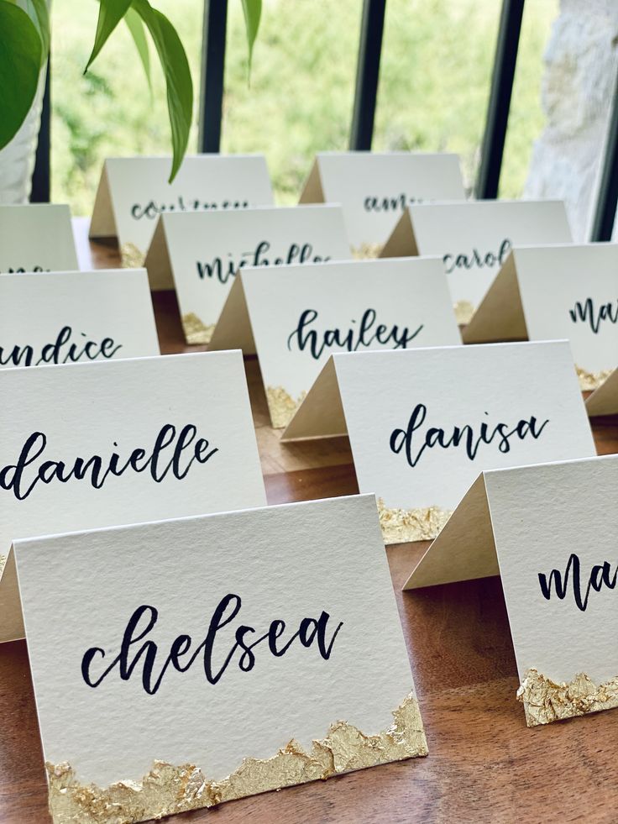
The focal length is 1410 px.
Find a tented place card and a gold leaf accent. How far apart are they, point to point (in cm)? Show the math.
Tented place card: at (213, 657), depth ≈ 32.6 cm
Gold leaf accent: at (243, 780), depth ≈ 32.3 cm
Gap across the image ≈ 2.9 cm
Depth gap = 32.6 - 32.3 = 0.3 cm
Distance = √(gap across the image² + depth gap²) = √(2.9² + 0.3²) = 2.9 cm
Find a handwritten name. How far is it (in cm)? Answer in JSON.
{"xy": [205, 648], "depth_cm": 32.6}
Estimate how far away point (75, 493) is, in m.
0.38
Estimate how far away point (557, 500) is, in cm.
36.0
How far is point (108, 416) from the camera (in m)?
0.39
